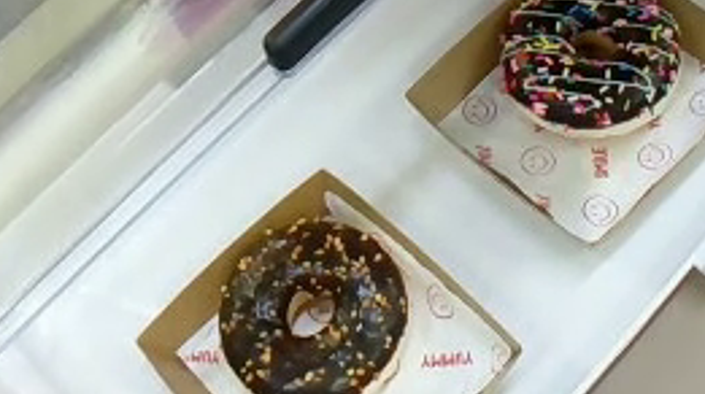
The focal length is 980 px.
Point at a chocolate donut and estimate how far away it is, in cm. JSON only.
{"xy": [301, 263], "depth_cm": 46.8}
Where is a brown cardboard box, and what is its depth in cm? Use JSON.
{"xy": [193, 308], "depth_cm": 47.5}
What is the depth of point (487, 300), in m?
0.471
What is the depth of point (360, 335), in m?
0.447
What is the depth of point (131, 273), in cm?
50.5
